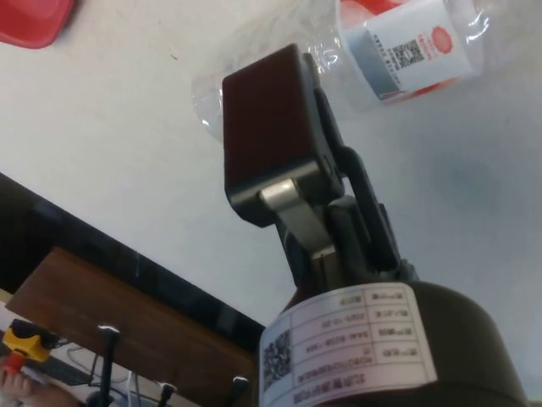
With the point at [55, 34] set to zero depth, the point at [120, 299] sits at eighteen inches.
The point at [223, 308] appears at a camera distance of thirty inches.
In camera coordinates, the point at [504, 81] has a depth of twelve inches.
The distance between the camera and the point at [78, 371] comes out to fifty-one inches.
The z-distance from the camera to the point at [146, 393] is fifty inches.
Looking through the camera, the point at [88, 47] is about fifteen inches away.
